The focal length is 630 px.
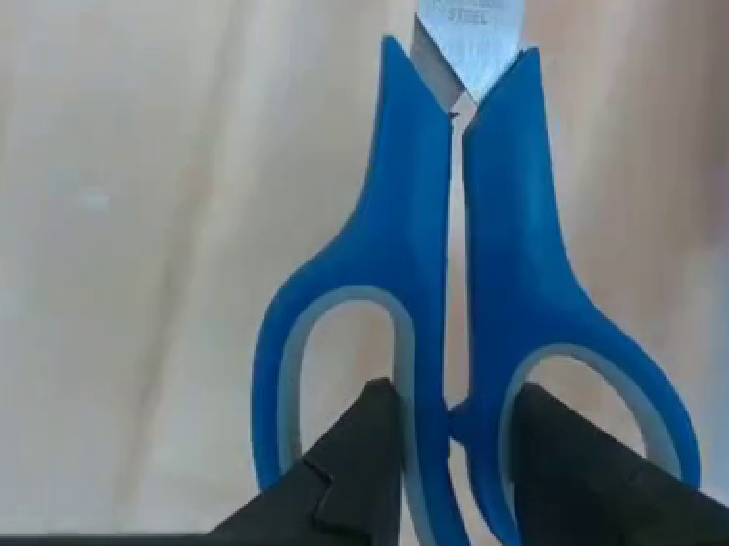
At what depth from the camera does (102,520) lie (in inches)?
5.84

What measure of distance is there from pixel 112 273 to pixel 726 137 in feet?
0.513

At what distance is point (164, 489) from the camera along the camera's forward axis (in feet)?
0.492

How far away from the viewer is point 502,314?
9.5 centimetres

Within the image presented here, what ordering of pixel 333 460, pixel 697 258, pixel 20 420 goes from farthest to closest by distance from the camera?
pixel 697 258, pixel 20 420, pixel 333 460

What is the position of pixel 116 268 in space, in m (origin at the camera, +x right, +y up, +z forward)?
(-0.055, 0.001, 0.142)

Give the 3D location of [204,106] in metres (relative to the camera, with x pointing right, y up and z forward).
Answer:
(-0.035, 0.037, 0.141)

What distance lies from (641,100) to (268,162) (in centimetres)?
9.5

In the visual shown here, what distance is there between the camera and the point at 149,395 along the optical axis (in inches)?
5.77

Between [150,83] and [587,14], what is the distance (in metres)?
0.104

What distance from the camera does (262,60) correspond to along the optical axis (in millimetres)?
142

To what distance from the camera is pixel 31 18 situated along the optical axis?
133mm

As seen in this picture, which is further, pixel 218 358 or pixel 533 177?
pixel 218 358

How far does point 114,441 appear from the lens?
5.77 inches

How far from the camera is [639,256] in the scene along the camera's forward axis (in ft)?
0.534

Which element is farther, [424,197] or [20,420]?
[20,420]

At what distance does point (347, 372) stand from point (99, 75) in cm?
8.6
